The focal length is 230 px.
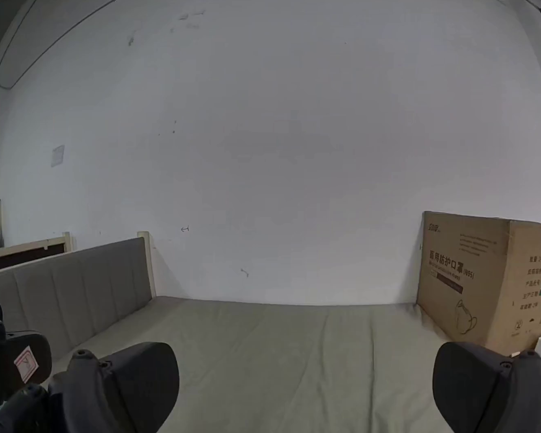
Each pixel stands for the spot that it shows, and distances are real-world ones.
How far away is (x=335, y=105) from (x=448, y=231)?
2.625ft

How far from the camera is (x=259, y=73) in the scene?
111.6 centimetres

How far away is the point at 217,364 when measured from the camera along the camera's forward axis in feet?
2.09

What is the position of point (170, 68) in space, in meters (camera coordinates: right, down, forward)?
(-0.654, -0.928, 1.201)

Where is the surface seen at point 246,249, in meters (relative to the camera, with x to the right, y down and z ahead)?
(-0.123, 0.163, 1.163)

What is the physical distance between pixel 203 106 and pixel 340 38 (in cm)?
85.3

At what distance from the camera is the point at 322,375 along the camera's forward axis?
564mm

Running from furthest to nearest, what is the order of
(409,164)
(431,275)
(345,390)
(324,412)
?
1. (409,164)
2. (431,275)
3. (345,390)
4. (324,412)

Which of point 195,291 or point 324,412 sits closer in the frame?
point 324,412

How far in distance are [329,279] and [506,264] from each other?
80.7 cm

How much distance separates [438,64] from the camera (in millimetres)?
914

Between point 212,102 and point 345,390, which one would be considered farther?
point 212,102

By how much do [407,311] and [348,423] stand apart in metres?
0.73

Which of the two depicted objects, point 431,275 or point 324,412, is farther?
point 431,275

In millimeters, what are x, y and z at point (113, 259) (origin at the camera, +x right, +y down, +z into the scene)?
(-760, 184, 944)

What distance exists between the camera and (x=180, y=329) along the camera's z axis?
86.3cm

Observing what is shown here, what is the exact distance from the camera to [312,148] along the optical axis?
1088 millimetres

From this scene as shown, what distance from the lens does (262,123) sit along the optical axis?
1.12 meters

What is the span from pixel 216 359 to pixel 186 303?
560 millimetres

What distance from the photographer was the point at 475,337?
0.49 metres

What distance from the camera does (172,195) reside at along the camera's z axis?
4.004ft

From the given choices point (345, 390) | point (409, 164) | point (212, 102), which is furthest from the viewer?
point (212, 102)

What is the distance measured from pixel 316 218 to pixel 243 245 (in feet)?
1.28
